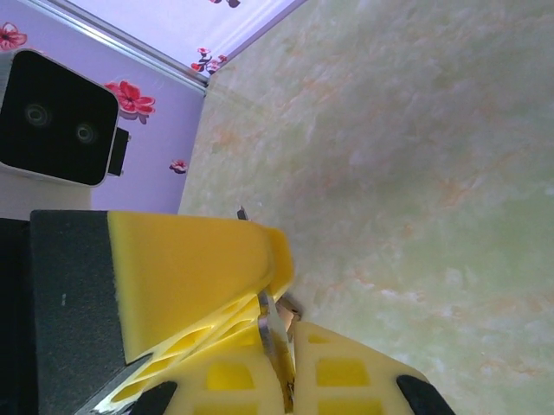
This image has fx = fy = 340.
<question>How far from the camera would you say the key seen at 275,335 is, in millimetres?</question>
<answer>81</answer>
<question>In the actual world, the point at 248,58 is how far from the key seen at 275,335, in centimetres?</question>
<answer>67.0</answer>
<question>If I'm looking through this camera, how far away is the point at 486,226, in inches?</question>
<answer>9.9</answer>
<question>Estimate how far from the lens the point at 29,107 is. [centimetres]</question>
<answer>11.3</answer>
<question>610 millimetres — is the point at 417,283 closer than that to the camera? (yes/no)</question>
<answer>yes</answer>
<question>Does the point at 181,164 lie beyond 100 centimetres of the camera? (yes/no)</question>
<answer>no</answer>
